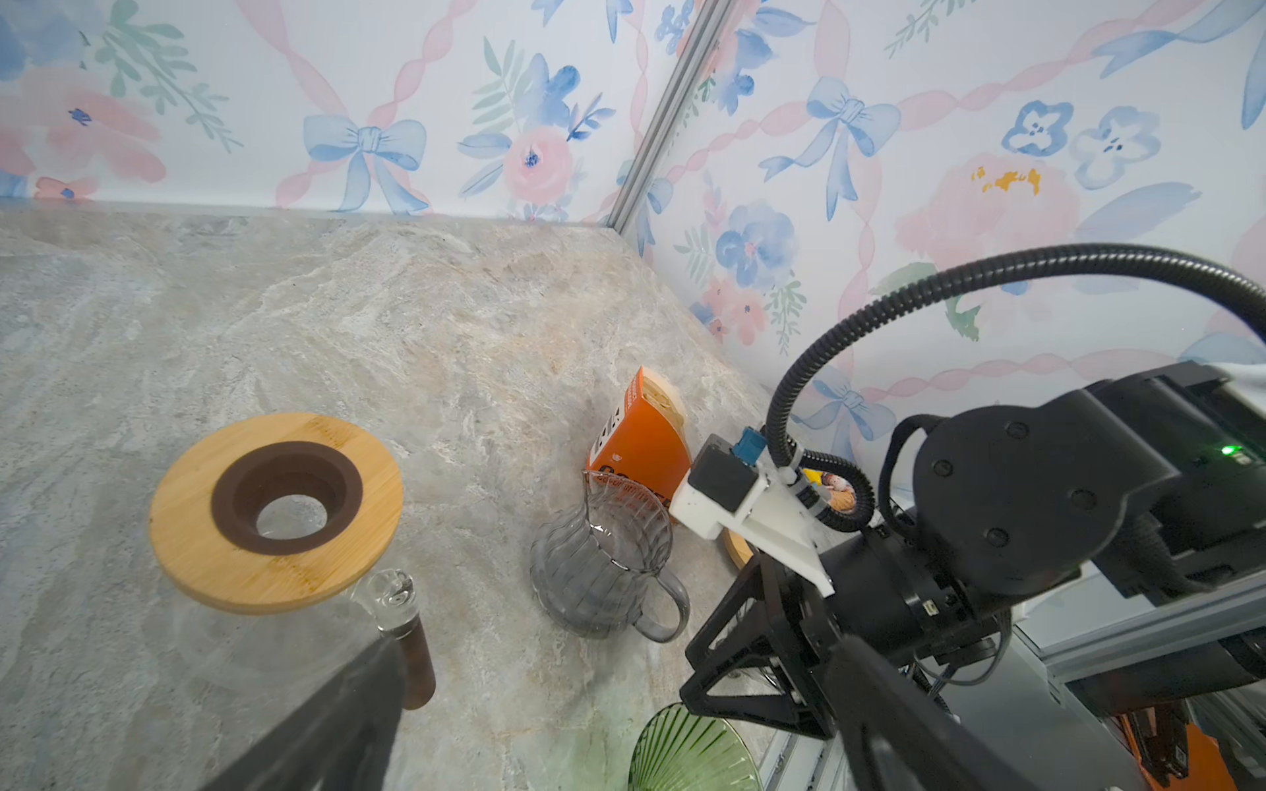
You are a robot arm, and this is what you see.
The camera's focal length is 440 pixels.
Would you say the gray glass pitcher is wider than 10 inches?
No

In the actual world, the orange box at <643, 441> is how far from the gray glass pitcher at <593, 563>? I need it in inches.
5.4 inches

